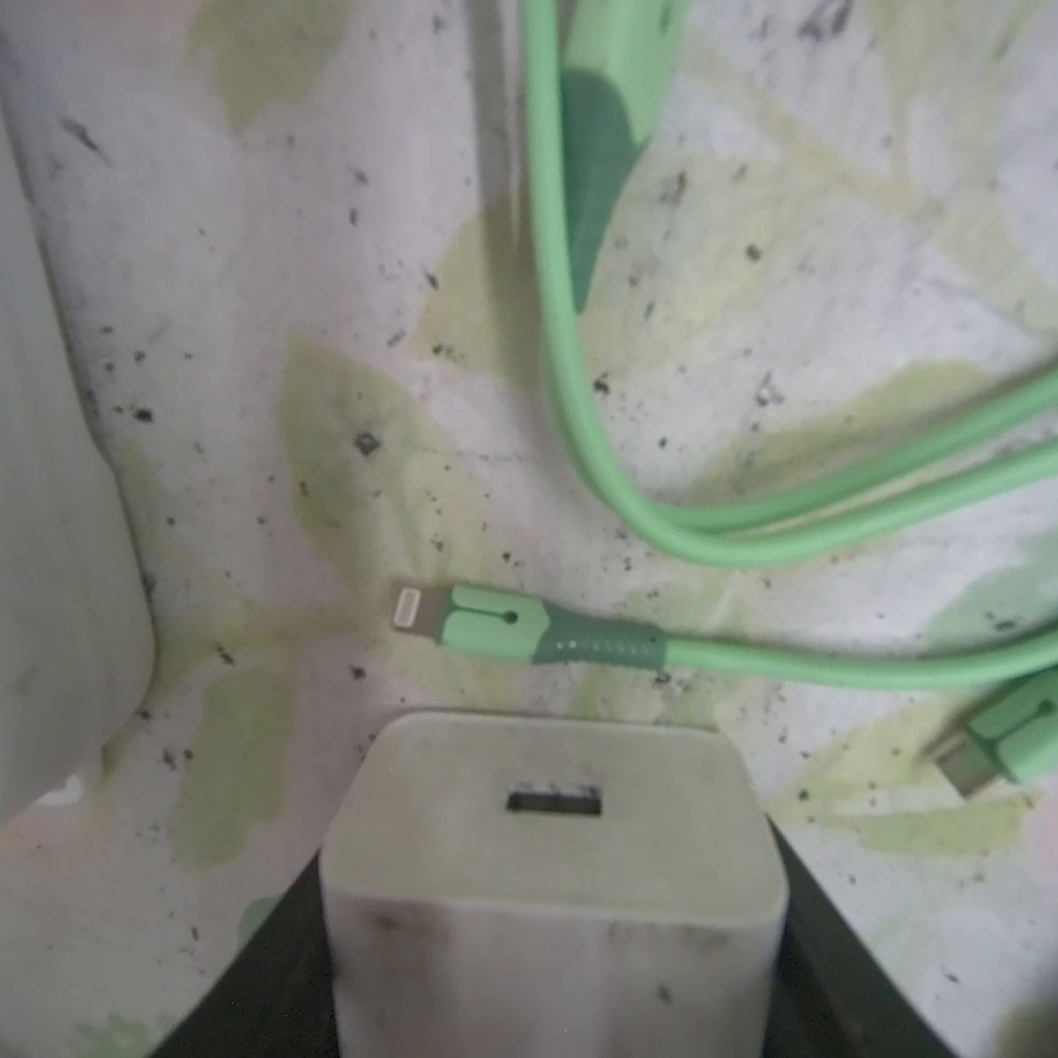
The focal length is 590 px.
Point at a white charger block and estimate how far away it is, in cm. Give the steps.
Pixel: (552, 872)
Edges: (322, 885), (786, 885)
Apparent size = 786 - 322 = 464 px
Real size ≈ 5.2 cm
Depth = focal length · real size / apparent size = 590 · 5.2 / 464 = 6.6 cm
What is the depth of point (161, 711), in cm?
10.2
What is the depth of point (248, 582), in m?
0.093
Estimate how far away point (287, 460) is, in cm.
8.7
